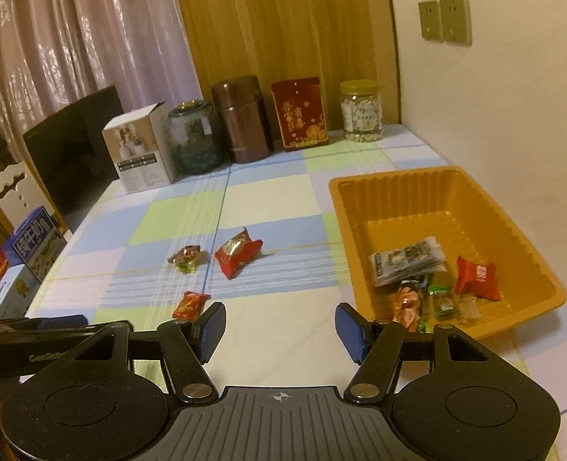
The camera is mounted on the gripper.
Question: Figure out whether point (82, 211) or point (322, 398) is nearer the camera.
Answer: Point (322, 398)

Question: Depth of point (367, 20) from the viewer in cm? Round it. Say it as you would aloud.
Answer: Fifty-four centimetres

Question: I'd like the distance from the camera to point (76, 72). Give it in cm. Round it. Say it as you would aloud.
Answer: One hundred thirteen centimetres

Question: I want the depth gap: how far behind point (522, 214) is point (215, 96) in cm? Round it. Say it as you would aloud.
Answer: Twenty-seven centimetres

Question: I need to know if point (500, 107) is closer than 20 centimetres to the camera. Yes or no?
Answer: No

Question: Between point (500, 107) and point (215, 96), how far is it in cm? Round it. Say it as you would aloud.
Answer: Fifty-six centimetres

